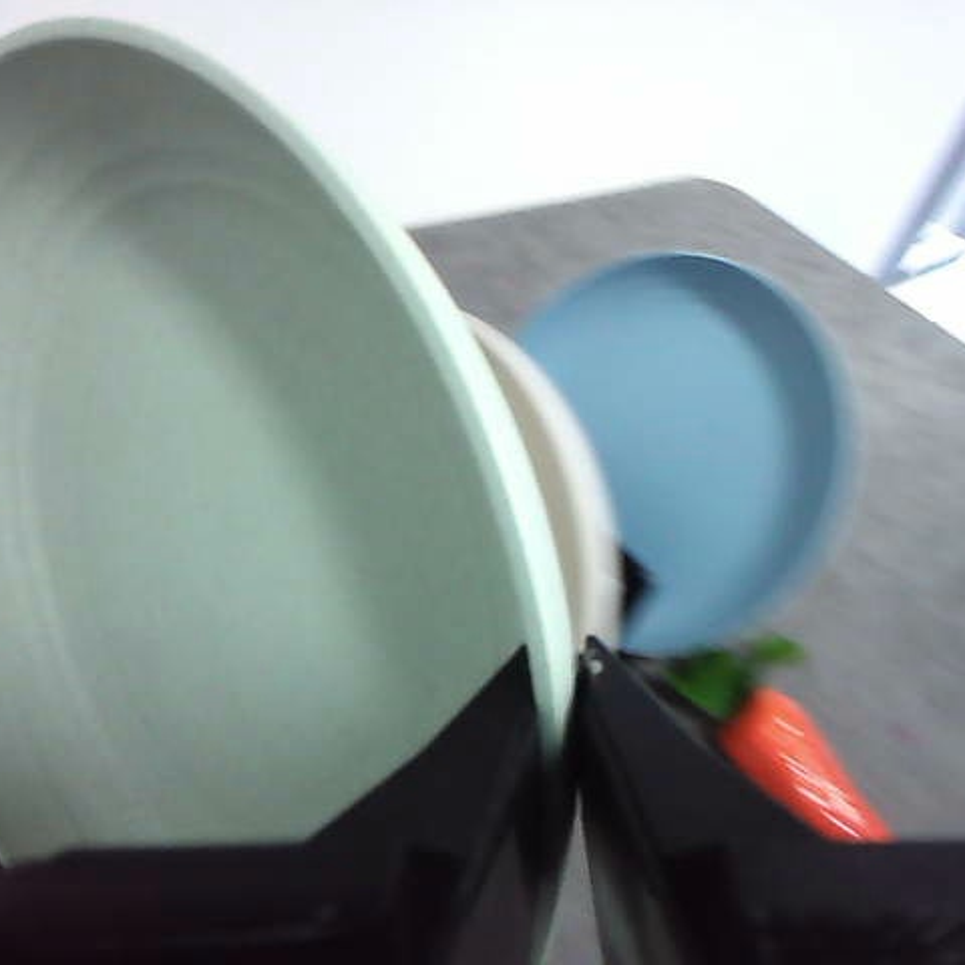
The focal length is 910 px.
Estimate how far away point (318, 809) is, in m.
0.177
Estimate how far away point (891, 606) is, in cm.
58.8
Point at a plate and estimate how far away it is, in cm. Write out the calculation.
Location: (700, 380)
Edges: (647, 256), (769, 616)
Span in the image = √((769 - 647)² + (616 - 256)²) = 380 px
Physical span ≈ 18.4 cm
Distance from the camera = focal length × physical span / span in the image = 910 × 18.4 / 380 = 44.1 cm
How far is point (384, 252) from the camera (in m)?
0.104
